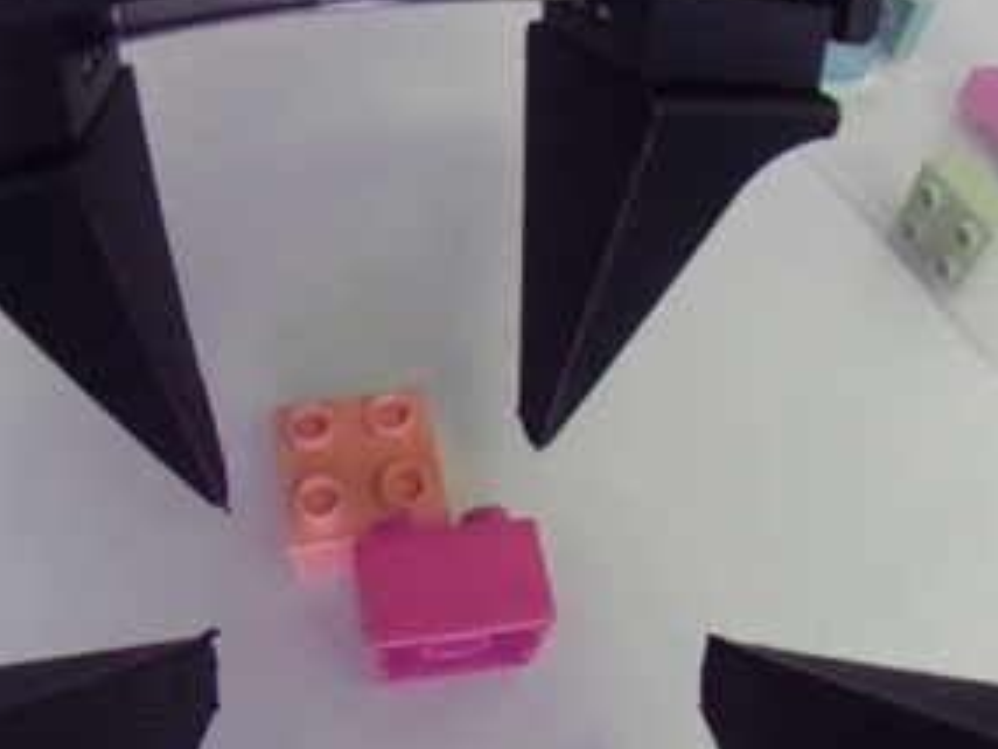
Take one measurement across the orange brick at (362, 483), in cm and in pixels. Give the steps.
True size ≈ 3.0 cm
Opposite edges: (282, 495), (438, 472)
Size in the image = √((438 - 282)² + (495 - 472)²) = 158 px
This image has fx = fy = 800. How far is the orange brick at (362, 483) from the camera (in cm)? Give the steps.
Depth = focal length · true size / size in the image = 800 · 3.0 / 158 = 15.2 cm
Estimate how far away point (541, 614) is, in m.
0.128
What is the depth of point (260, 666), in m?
0.151
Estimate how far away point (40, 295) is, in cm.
9.1
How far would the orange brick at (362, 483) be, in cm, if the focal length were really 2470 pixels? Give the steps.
Depth = focal length · true size / size in the image = 2470 · 3.0 / 158 = 46.9 cm
